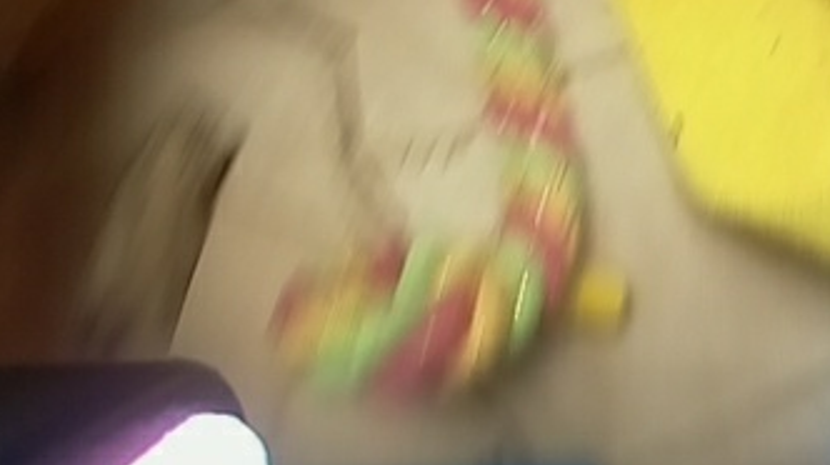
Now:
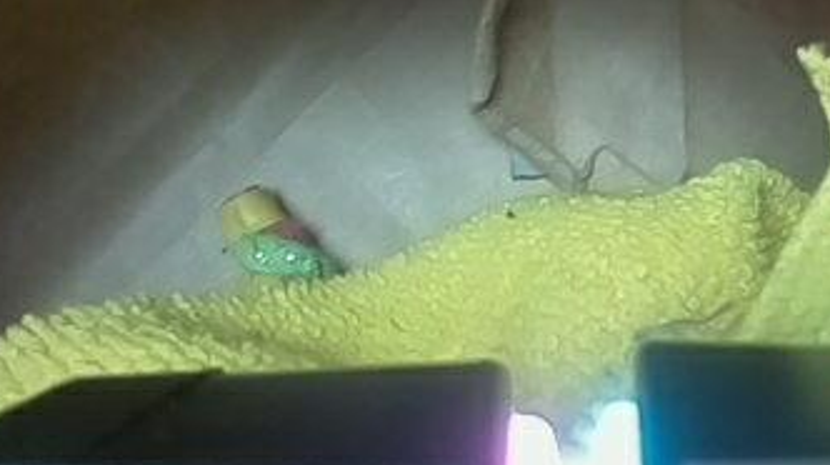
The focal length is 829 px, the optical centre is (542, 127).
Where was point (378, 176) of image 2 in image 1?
out of view
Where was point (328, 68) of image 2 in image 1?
out of view
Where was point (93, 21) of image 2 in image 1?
out of view
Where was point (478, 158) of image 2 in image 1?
out of view
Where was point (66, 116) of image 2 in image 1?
out of view
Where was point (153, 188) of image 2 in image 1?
out of view
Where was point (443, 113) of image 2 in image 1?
out of view
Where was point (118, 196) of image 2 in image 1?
out of view
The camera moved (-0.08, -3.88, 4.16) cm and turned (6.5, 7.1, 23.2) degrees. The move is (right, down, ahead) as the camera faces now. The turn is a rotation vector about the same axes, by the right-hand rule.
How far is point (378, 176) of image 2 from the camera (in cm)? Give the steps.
In image 1: out of view, so can't triangulate
Depth by eye ≈ 17.4 cm
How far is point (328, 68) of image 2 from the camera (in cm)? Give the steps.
In image 1: out of view, so can't triangulate
Depth by eye ≈ 17.9 cm
